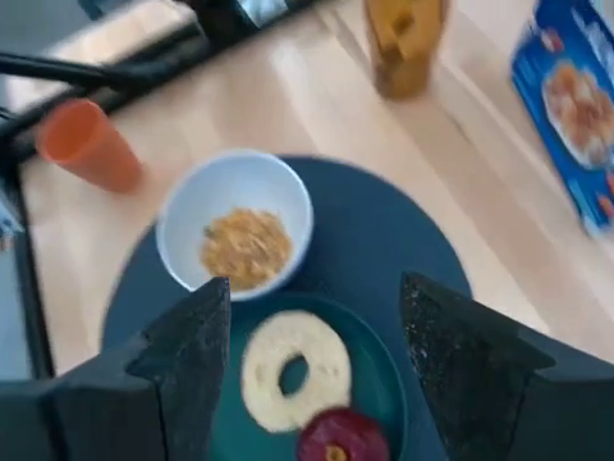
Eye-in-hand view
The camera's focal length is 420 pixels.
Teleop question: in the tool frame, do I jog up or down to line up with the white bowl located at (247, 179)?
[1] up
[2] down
2
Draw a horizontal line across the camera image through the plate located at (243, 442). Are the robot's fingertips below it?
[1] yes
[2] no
2
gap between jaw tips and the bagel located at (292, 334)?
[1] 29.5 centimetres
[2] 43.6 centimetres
1
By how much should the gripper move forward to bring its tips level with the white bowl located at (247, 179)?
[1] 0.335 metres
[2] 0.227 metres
1
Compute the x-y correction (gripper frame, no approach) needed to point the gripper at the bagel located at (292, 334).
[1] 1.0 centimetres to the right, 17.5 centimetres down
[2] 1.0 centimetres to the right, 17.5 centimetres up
1
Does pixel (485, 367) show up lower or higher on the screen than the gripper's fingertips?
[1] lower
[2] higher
1
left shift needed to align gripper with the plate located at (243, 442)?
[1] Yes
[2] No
1
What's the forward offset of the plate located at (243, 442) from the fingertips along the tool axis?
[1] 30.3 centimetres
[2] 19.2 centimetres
2
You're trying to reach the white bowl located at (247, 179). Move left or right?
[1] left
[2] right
1
